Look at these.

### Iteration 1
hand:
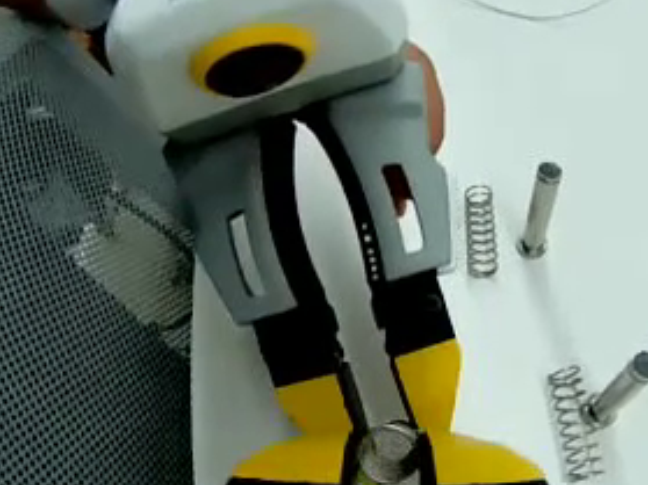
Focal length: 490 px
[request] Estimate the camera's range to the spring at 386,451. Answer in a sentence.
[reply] The spring at 386,451 has a depth from the camera of 12.1 centimeters.
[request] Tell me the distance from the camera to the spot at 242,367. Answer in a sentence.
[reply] The picture puts the spot at 242,367 at a depth of 23.3 centimeters.
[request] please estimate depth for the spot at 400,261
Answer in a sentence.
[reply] By my estimate, the spot at 400,261 is 14.2 centimeters from the camera.

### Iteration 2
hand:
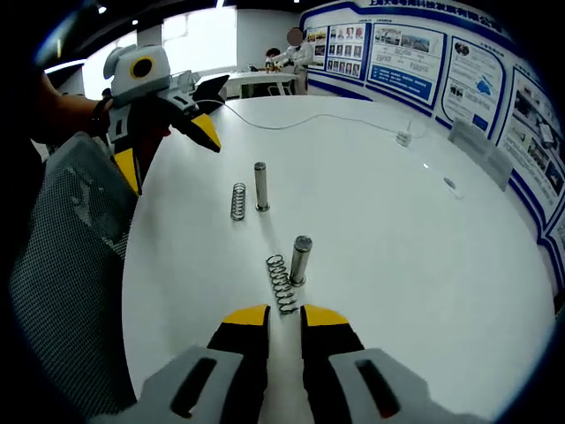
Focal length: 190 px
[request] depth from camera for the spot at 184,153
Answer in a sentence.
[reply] From the viewpoint of this photo, the spot at 184,153 is 31.0 centimeters away.
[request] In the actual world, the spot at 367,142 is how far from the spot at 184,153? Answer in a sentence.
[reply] The actual distance between the spot at 367,142 and the spot at 184,153 is close to 39.2 centimeters.
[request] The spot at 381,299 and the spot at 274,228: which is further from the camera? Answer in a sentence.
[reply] From the camera's viewpoint, the farther of the spot at 381,299 and the spot at 274,228 is the spot at 274,228.
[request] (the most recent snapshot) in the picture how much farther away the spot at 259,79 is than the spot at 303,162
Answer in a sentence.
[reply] Depth-wise, the spot at 259,79 exceeds the spot at 303,162 by 138.2 centimeters.
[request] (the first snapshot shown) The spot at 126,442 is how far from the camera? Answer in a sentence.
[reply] The picture puts the spot at 126,442 at a depth of 21.8 centimeters.
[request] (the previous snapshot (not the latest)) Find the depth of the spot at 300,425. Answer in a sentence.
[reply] Relative to the camera, the spot at 300,425 sits at a depth of 14.6 centimeters.
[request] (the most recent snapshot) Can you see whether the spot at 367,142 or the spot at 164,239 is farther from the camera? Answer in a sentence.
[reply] Of the spot at 367,142 and the spot at 164,239, the more remote from the camera is the spot at 367,142.
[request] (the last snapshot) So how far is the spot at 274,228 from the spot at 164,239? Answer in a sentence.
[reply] The actual distance between the spot at 274,228 and the spot at 164,239 is close to 12.6 centimeters.
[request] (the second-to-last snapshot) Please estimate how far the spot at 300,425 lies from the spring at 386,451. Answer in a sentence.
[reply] The real-world distance between the spot at 300,425 and the spring at 386,451 is approximately 3.5 centimeters.
